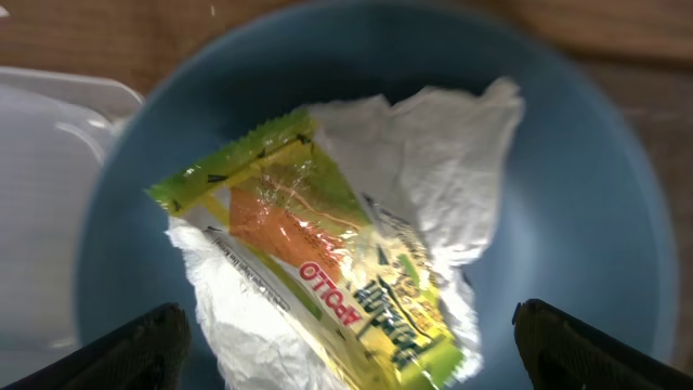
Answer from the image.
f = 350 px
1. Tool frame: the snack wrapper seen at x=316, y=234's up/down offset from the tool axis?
up 5 mm
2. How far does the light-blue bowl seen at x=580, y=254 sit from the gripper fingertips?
103 mm
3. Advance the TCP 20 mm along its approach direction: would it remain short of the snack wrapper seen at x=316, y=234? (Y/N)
Y
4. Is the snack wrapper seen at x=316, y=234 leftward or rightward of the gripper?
left
